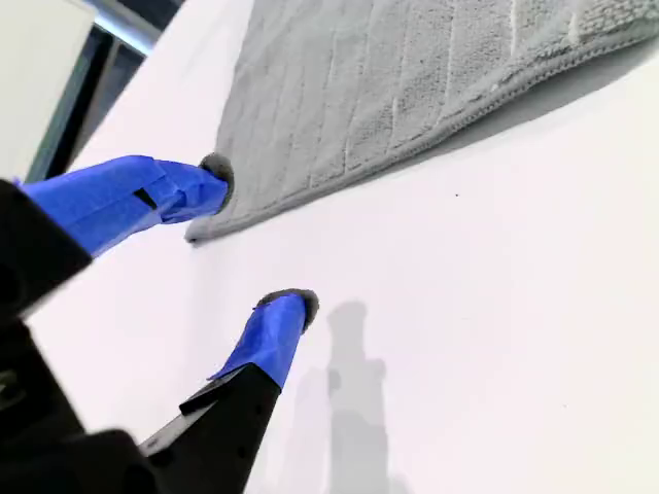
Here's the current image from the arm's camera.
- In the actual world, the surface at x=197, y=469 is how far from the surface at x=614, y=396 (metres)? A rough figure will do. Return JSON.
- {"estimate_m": 0.09}
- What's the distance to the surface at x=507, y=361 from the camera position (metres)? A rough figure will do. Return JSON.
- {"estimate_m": 0.12}
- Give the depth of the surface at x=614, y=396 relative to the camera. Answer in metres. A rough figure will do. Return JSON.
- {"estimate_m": 0.10}
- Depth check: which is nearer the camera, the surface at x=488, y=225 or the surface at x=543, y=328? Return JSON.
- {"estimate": "surface at x=543, y=328"}
